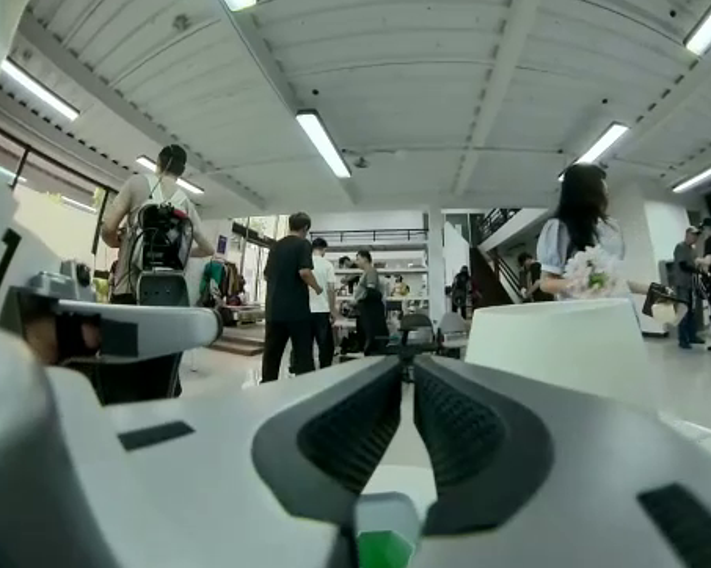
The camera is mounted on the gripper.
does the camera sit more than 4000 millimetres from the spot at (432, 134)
No

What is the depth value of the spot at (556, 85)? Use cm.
Approximately 122.4 centimetres

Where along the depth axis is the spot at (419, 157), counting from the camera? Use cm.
Approximately 292.4 centimetres

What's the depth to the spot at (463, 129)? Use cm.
Approximately 216.9 centimetres

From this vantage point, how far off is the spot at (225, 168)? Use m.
Approximately 3.435 metres

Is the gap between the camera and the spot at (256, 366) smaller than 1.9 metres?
No

